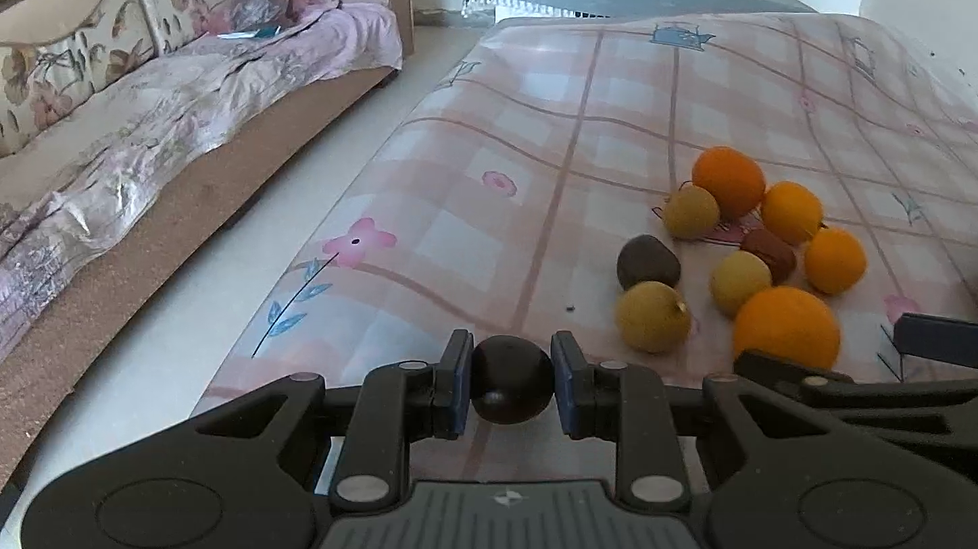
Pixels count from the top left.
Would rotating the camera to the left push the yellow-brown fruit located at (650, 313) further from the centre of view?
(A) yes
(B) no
A
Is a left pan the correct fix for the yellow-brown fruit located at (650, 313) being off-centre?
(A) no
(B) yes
A
